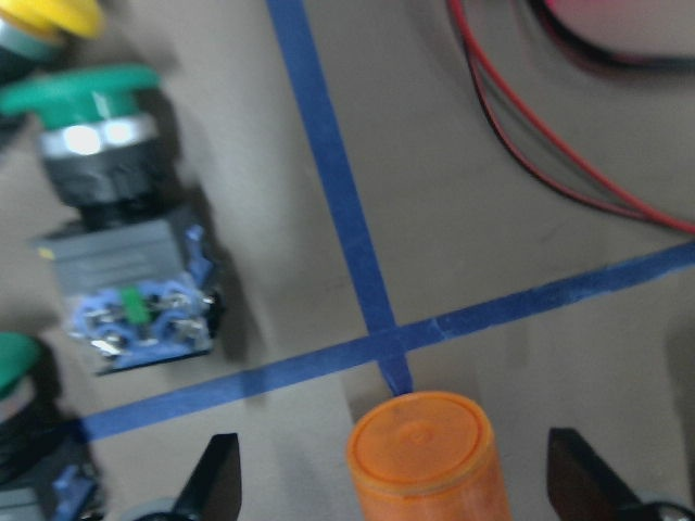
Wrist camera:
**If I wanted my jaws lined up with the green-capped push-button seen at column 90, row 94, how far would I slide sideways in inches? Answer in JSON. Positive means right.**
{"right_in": -3.2}

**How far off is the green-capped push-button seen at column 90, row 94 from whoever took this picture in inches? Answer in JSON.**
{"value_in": 5.3}

